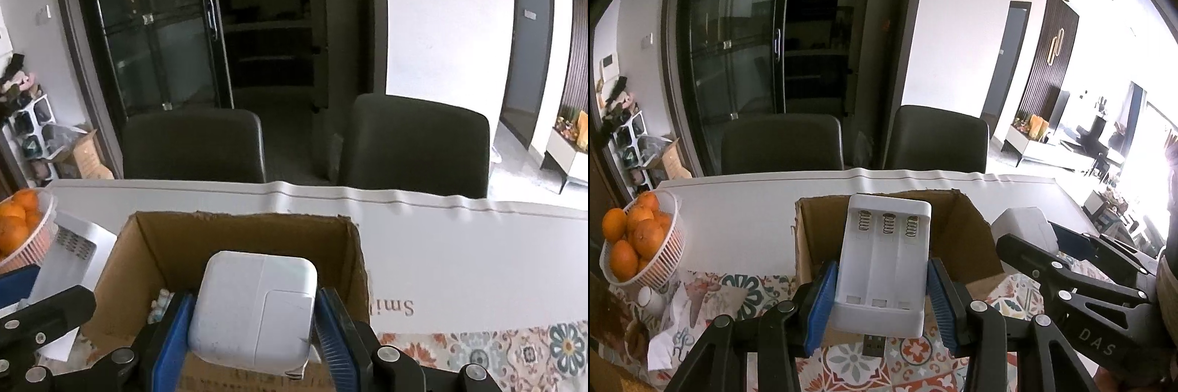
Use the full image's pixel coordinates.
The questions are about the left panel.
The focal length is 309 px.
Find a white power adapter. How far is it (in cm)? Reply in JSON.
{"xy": [257, 317], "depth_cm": 10.5}
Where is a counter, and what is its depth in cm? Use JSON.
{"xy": [473, 262], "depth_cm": 38.9}
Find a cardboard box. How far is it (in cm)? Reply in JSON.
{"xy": [128, 273], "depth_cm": 30.9}
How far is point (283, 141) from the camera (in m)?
2.215
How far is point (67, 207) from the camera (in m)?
0.627
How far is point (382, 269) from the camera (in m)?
0.412
